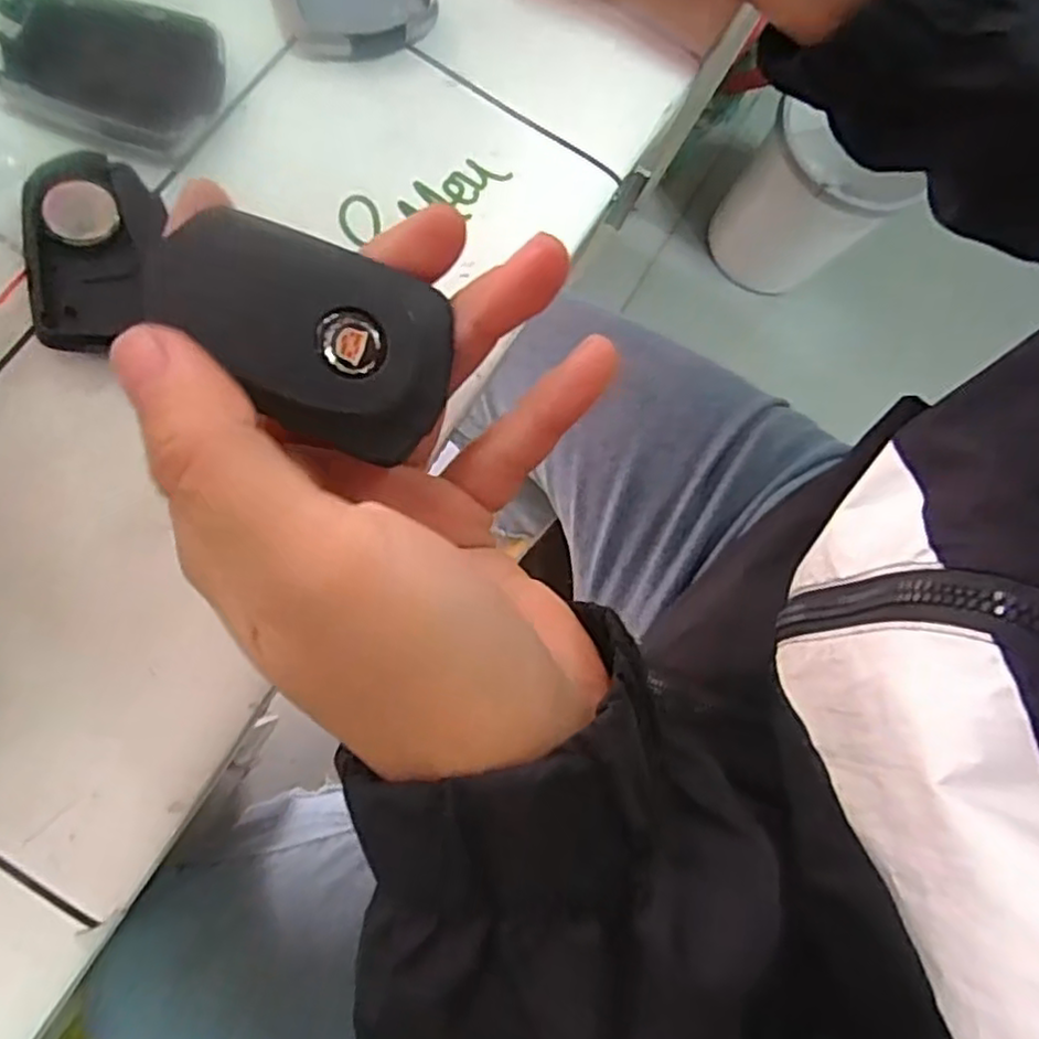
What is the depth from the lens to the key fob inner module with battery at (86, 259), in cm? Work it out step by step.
Edges: (91, 150), (91, 353)
Real size across the line of sight ≈ 5.3 cm
Size in pixels = 353 − 150 = 203 px
Focal length ≈ 740 px
Depth = focal length × real size / size in pixels = 740 × 5.3 / 203 = 19.3 cm
